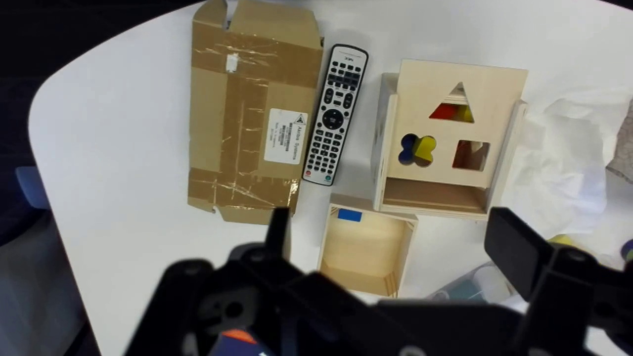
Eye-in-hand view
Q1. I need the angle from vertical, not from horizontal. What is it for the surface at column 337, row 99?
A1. 87 deg

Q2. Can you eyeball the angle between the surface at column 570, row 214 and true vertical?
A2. 79 deg

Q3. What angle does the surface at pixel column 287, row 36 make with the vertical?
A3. 78 deg

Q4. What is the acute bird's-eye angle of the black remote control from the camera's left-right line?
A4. 77 deg

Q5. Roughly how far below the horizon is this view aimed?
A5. 65 deg

